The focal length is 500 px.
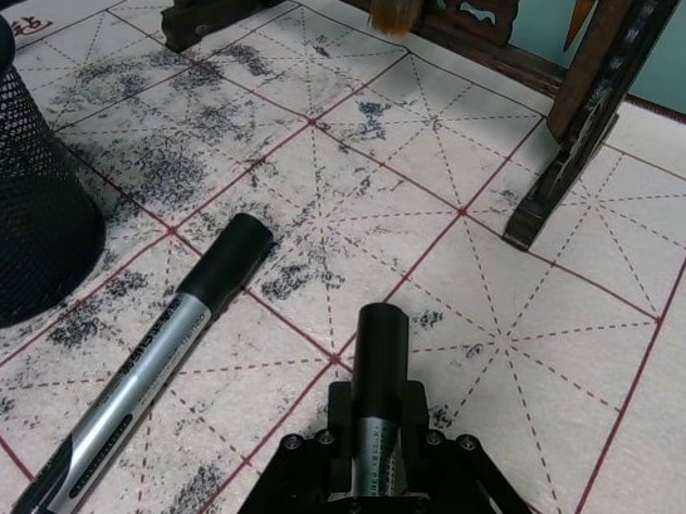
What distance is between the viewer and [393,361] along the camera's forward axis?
6.58 inches

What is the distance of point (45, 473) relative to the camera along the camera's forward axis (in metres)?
0.16

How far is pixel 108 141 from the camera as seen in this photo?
268 millimetres

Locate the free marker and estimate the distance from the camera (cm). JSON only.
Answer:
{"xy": [156, 378], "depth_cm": 18.4}

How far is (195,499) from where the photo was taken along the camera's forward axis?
0.559 feet

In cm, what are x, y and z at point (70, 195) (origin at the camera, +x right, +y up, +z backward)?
(-11.3, 2.6, -20.6)

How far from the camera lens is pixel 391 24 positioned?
231 millimetres

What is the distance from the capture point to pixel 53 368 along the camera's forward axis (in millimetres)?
195

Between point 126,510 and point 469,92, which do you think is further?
point 469,92

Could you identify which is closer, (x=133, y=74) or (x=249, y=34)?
(x=133, y=74)

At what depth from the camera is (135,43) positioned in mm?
326

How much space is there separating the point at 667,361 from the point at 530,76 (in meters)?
0.14

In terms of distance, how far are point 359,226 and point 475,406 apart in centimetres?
9.7

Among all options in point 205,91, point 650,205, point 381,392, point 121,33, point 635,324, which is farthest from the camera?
point 121,33

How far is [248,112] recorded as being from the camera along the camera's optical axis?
0.28 metres

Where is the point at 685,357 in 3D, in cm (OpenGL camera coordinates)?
(14.2, -4.2, -20.1)

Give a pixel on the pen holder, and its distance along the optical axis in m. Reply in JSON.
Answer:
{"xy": [4, 190], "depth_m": 0.170}

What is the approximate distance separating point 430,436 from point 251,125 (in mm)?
200

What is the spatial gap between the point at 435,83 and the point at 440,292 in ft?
0.51
